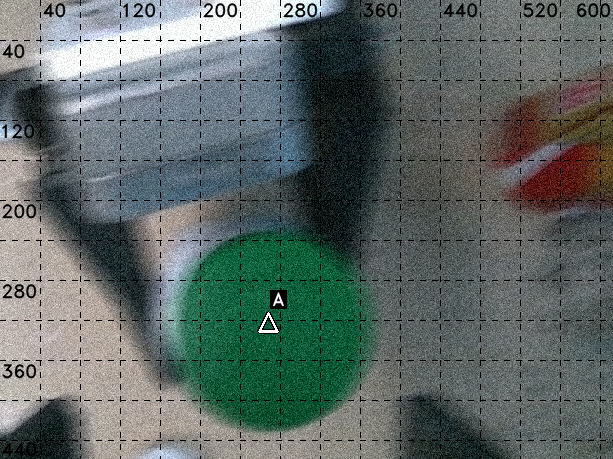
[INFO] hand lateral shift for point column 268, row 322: 0.005 m to the right.
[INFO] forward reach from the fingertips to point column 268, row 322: 0.018 m.
